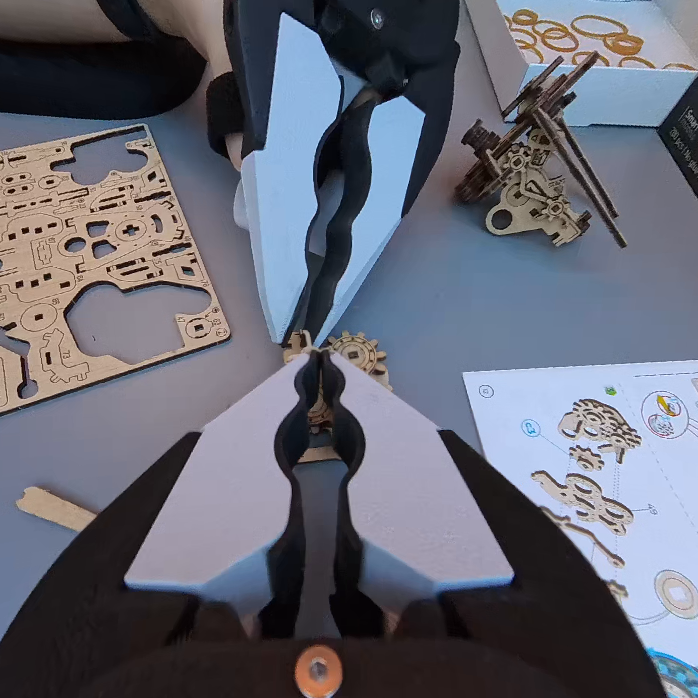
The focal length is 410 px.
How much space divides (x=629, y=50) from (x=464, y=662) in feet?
1.46

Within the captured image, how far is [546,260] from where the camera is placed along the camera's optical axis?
8.97 inches

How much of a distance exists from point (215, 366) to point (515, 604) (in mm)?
147

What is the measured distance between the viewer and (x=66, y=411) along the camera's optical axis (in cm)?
15.7

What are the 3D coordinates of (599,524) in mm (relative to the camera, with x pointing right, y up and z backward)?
(93, -68, -153)

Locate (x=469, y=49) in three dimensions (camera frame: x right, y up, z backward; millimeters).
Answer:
(87, 218, -336)

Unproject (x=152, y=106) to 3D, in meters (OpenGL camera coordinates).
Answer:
(-0.122, 0.145, -0.258)

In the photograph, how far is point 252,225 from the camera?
146 millimetres

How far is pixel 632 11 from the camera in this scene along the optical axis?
38.7cm

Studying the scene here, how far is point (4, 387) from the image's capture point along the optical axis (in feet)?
0.52

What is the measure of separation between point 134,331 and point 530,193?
0.20 metres

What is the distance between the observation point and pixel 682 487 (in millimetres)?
165

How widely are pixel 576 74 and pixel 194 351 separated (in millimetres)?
202

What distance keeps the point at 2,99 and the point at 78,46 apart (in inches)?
2.16

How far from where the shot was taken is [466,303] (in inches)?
8.16

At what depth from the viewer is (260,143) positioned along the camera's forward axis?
13.6cm

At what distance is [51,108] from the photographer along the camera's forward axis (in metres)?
0.25
